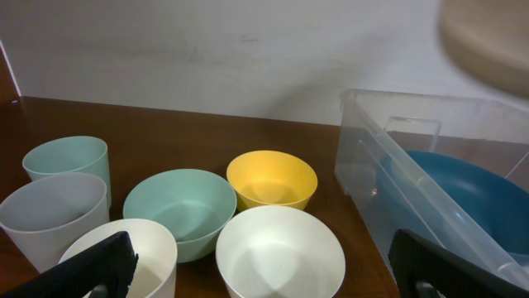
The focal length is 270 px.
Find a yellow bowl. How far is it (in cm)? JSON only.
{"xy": [273, 179], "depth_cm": 41.0}
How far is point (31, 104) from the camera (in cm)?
57.9
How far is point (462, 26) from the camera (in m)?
0.514
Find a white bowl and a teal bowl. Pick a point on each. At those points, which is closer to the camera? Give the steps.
White bowl: pixel (282, 259), depth ≈ 28.7 cm
Teal bowl: pixel (184, 199), depth ≈ 34.8 cm
Compare the depths: 28.7 < 34.8
Answer: white bowl
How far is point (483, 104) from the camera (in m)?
0.431
